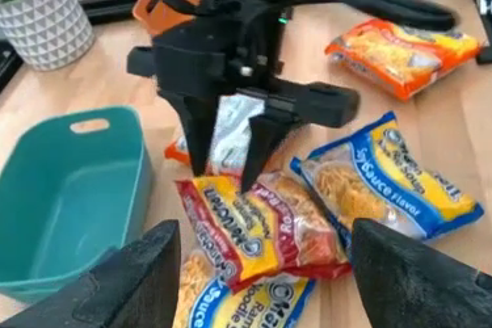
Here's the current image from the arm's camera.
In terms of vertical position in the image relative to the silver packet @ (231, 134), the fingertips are further down.
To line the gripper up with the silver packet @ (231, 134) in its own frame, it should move 0.9 centimetres left and 6.6 centimetres down.
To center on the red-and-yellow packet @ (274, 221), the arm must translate right.
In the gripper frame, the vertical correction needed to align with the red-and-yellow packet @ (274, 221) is 10.3 centimetres down.
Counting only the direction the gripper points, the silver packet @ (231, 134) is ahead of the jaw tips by 34.9 centimetres.
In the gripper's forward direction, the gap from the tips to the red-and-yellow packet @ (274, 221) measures 21.6 centimetres.
